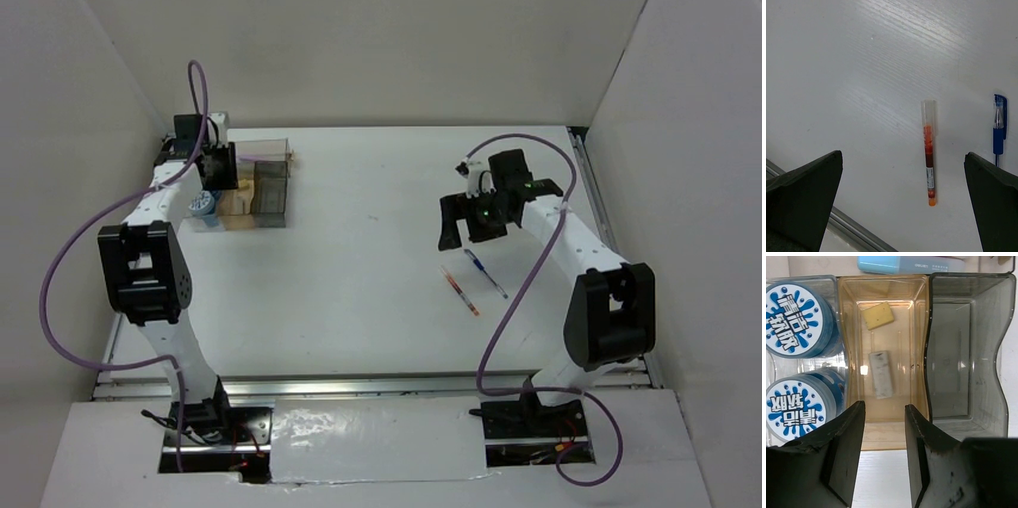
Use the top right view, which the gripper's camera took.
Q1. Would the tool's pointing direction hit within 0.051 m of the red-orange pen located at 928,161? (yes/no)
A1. no

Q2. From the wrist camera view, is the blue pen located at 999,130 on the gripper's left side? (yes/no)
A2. no

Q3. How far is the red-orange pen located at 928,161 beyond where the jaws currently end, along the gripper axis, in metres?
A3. about 0.058 m

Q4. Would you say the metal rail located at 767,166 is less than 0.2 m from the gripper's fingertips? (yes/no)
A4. no

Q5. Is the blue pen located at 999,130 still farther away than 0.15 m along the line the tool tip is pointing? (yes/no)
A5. no

